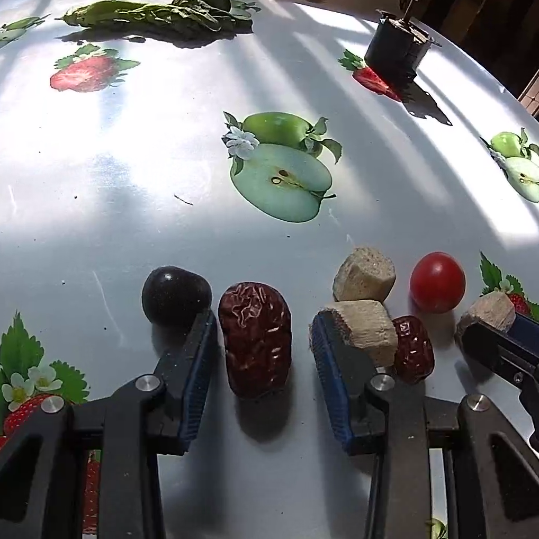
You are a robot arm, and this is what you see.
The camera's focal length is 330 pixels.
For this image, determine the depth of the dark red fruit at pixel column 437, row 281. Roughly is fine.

Roughly 5 in from the viewpoint.

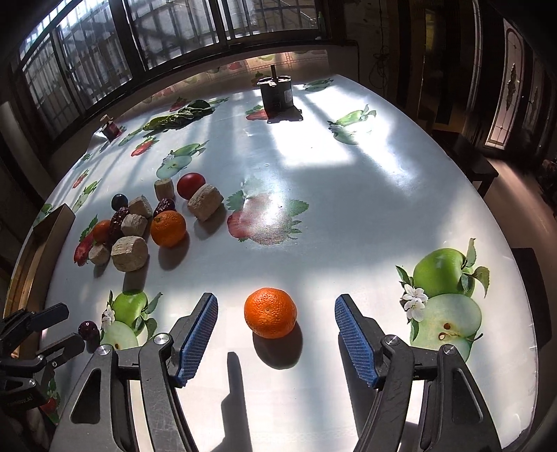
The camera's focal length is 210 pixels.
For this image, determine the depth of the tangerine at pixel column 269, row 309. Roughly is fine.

Roughly 4 in from the viewpoint.

